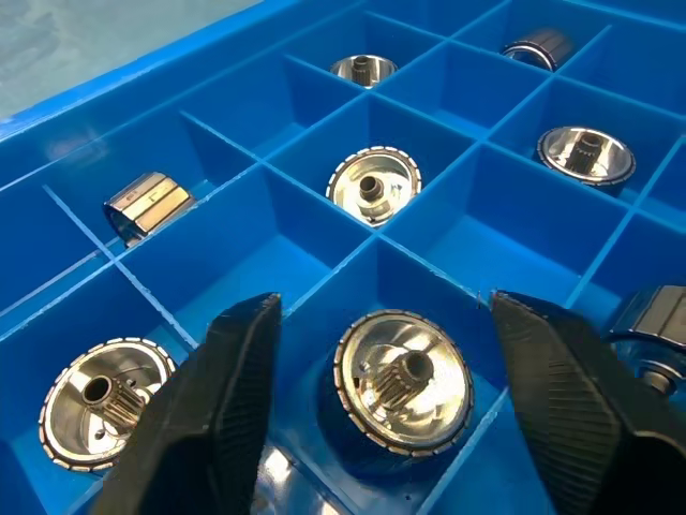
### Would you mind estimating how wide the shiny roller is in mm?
42 millimeters

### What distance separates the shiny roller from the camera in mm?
101 millimeters

